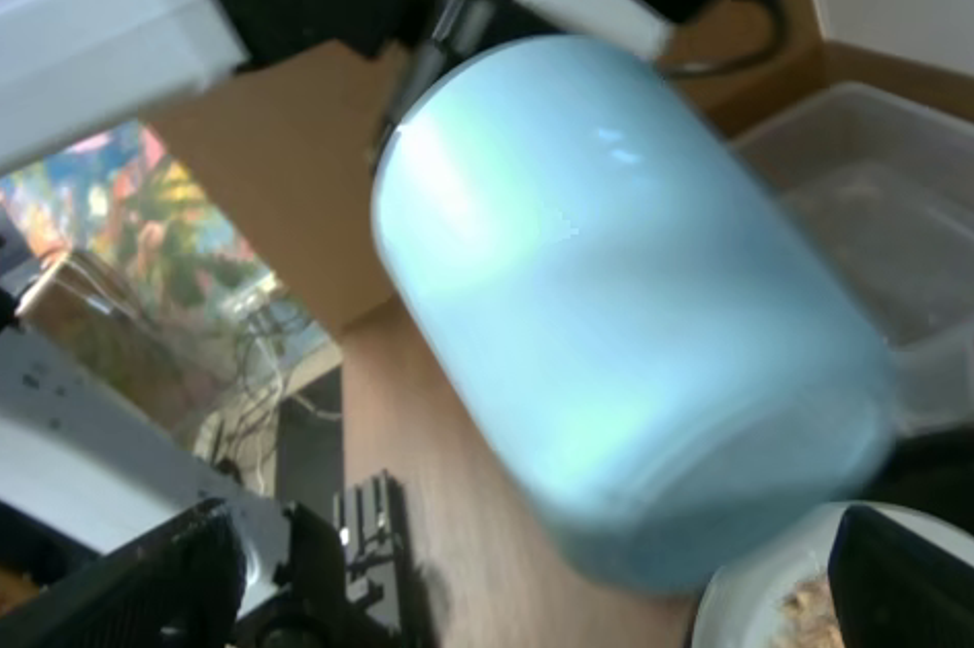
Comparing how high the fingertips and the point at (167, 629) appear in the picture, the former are higher.
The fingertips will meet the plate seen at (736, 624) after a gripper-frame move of 12.7 centimetres right, 28.5 centimetres down and 21.6 centimetres forward.
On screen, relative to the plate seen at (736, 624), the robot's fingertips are higher.
